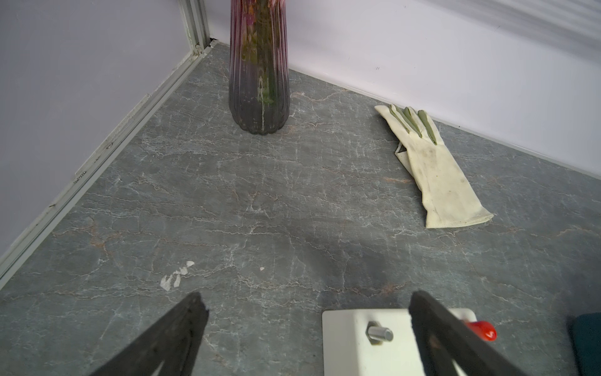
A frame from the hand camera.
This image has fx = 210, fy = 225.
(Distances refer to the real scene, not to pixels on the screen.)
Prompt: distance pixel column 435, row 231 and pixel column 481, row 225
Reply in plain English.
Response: From pixel column 435, row 231 to pixel column 481, row 225 it is 95 millimeters.

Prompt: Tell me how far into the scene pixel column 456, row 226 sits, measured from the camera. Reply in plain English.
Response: The range from the camera to pixel column 456, row 226 is 344 millimeters.

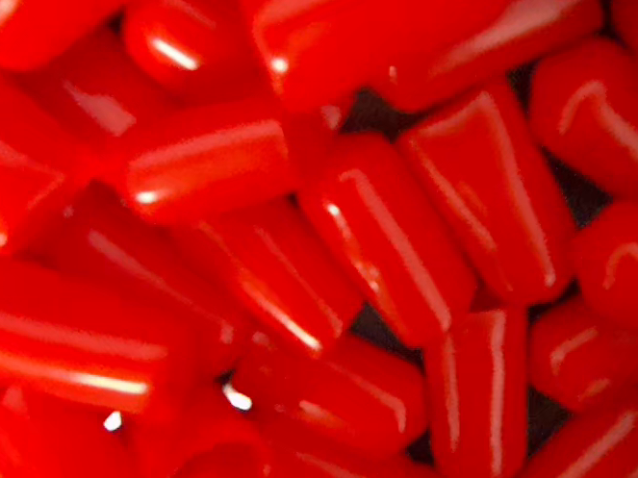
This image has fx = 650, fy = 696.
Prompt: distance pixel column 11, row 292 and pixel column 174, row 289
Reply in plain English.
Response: From pixel column 11, row 292 to pixel column 174, row 289 it is 16 millimeters.

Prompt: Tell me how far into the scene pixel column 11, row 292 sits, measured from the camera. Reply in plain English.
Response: The range from the camera to pixel column 11, row 292 is 69 millimeters.

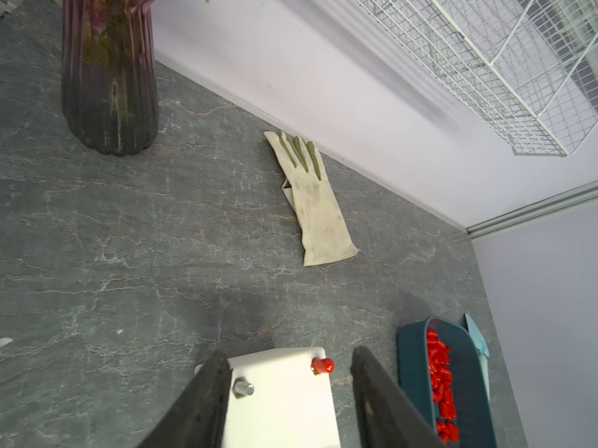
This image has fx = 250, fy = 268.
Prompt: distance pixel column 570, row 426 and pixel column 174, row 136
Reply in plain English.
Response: From pixel column 570, row 426 to pixel column 174, row 136 it is 962 millimeters.

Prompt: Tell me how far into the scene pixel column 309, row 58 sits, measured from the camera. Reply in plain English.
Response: The range from the camera to pixel column 309, row 58 is 436 millimeters.

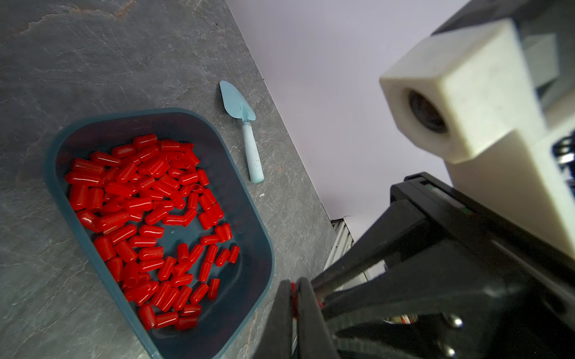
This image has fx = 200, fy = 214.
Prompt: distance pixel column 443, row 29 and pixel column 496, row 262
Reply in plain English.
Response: From pixel column 443, row 29 to pixel column 496, row 262 it is 73 millimeters.

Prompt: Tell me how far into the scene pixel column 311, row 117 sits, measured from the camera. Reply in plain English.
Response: The range from the camera to pixel column 311, row 117 is 512 millimeters.

